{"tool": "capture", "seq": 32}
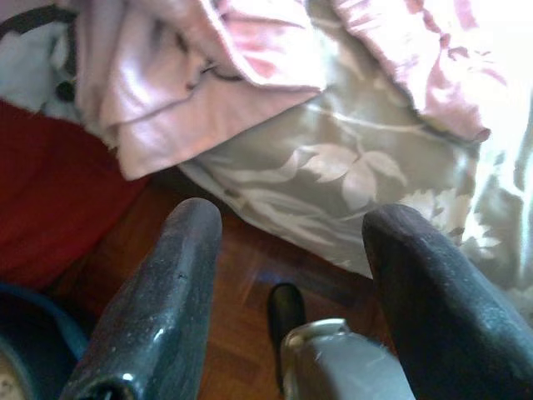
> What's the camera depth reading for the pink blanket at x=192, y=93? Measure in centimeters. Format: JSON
{"estimate_cm": 26.2}
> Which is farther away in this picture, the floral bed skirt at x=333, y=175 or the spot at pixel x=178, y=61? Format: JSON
{"estimate": "floral bed skirt at x=333, y=175"}
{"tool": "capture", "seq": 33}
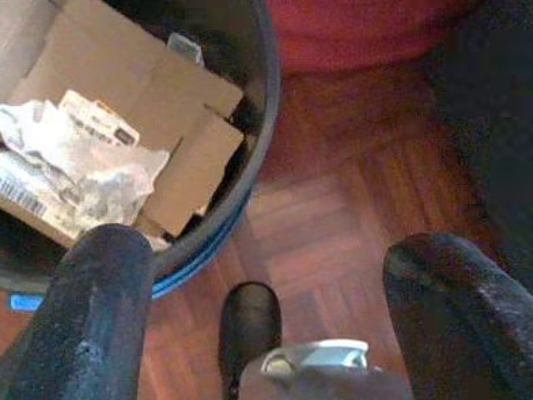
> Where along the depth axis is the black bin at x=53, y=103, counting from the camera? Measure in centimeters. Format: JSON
{"estimate_cm": 50.6}
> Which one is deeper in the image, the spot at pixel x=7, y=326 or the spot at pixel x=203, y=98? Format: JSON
{"estimate": "spot at pixel x=7, y=326"}
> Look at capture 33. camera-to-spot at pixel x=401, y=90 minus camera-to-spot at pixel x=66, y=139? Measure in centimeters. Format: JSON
{"estimate_cm": 20.2}
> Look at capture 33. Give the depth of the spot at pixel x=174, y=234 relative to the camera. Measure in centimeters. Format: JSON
{"estimate_cm": 47.9}
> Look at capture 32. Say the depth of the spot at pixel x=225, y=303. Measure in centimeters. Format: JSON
{"estimate_cm": 65.4}
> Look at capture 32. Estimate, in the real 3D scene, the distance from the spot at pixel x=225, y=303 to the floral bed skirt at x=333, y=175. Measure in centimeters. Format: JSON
{"estimate_cm": 44.4}
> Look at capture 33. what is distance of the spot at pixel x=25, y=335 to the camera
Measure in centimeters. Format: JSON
{"estimate_cm": 6.5}
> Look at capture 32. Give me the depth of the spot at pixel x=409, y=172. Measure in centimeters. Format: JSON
{"estimate_cm": 28.4}
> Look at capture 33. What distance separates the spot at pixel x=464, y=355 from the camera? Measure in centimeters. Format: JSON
{"estimate_cm": 7.6}
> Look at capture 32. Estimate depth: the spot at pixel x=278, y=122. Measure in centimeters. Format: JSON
{"estimate_cm": 28.3}
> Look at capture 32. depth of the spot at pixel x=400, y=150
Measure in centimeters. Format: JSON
{"estimate_cm": 27.8}
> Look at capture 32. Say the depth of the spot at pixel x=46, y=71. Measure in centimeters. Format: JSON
{"estimate_cm": 25.9}
